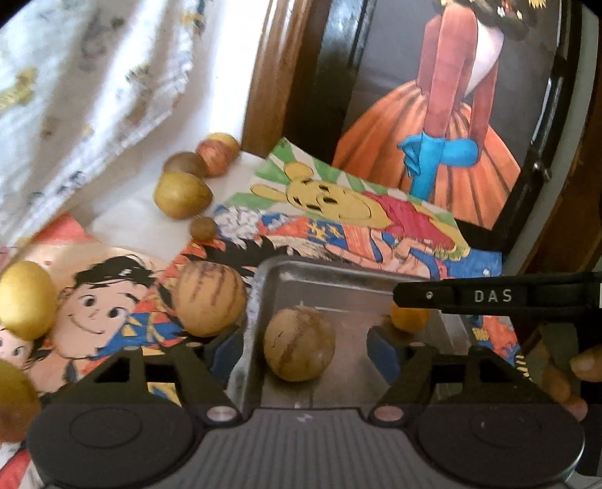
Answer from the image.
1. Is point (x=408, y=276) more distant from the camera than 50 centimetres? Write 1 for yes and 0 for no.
0
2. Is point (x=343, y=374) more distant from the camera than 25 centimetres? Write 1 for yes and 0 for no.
0
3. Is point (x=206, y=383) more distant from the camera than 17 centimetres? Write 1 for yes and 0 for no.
0
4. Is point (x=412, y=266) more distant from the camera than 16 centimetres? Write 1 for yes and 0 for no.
1
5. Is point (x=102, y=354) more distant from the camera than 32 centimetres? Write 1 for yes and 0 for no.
0
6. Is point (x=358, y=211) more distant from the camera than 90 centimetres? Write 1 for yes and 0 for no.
0
